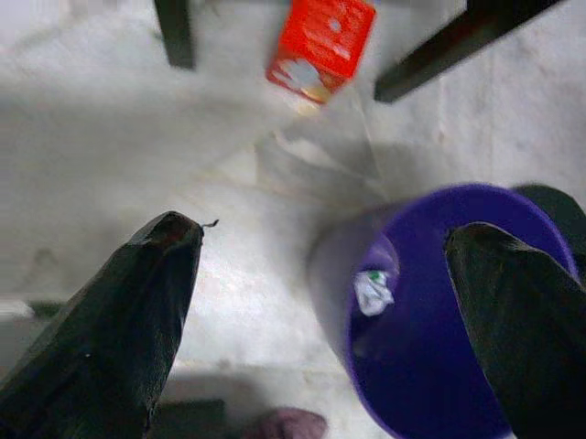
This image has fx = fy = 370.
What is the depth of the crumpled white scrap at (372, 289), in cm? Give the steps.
Actual size ~ 6.7 cm
Edges: (368, 271), (378, 314)
Size in the image = sqrt((378 - 368)**2 + (314 - 271)**2) = 44 px
Distance from the camera = focal length * actual size / size in the image = 370 * 6.7 / 44 = 56.3 cm
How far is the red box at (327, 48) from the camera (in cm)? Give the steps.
Actual size ~ 11.5 cm
Edges: (281, 31), (360, 60)
Size in the image = sqrt((360 - 281)**2 + (60 - 31)**2) = 84 px
Distance from the camera = focal length * actual size / size in the image = 370 * 11.5 / 84 = 50.7 cm
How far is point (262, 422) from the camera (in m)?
0.578
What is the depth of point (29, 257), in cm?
54.5
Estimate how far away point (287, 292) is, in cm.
60.5
